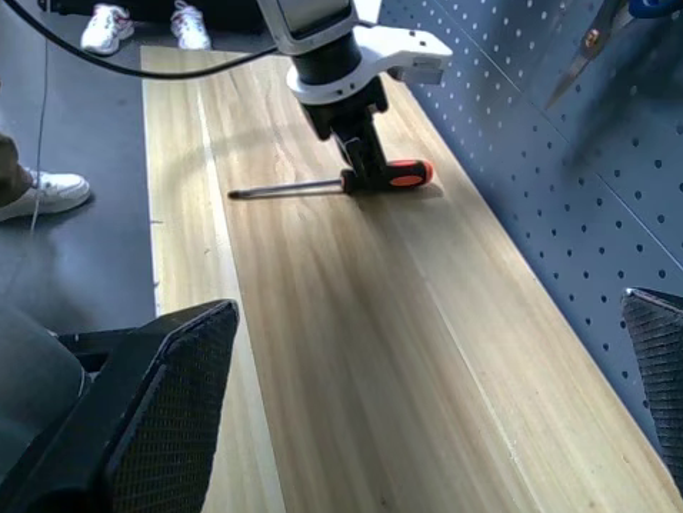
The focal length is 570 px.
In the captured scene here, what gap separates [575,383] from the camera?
1.245 feet

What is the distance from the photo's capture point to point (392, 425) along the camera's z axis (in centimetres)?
33.6

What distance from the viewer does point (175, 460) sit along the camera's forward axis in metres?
0.07

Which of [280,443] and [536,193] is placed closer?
[280,443]

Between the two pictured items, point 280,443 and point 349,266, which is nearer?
point 280,443

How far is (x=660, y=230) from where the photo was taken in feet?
1.13

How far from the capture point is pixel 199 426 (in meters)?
0.08

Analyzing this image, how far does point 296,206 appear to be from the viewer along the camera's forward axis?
48.2cm

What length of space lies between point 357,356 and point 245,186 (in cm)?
19.5

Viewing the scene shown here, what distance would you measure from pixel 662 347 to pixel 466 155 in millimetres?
512

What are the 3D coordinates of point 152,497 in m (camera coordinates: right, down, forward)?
(-0.022, 0.029, 0.067)

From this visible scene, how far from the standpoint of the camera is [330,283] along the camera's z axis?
0.42 m

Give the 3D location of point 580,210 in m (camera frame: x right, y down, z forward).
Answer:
(0.183, -0.035, 0.421)

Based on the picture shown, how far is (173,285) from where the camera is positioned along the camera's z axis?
392mm

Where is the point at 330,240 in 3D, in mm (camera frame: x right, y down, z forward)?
(-8, -13, 459)

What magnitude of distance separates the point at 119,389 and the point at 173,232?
381 mm

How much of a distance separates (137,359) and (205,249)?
362mm

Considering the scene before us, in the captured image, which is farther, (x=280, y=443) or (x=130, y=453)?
(x=280, y=443)

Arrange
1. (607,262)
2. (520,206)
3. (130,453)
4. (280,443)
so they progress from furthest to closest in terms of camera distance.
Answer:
(520,206), (607,262), (280,443), (130,453)

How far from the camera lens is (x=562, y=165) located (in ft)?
1.43

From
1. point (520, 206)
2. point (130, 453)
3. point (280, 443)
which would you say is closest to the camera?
point (130, 453)

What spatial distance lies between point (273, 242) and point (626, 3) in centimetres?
28.4
